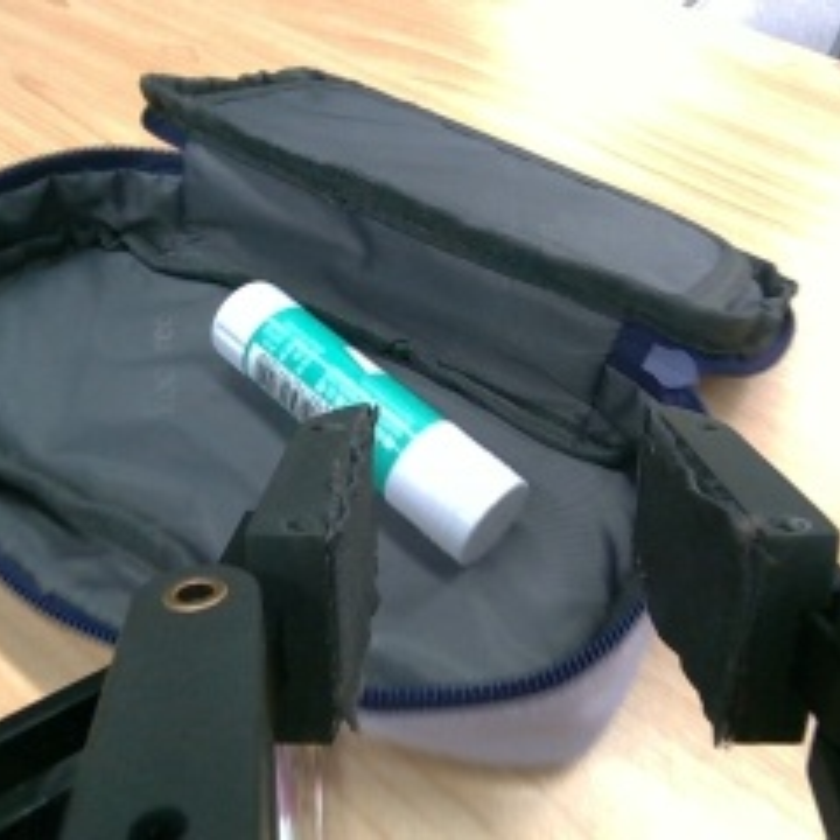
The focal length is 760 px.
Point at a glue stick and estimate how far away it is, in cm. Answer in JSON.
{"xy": [446, 481], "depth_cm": 17.8}
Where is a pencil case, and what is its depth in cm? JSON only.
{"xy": [533, 295], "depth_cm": 20.1}
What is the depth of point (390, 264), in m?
0.22
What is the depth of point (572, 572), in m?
0.19
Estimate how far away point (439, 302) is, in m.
0.22
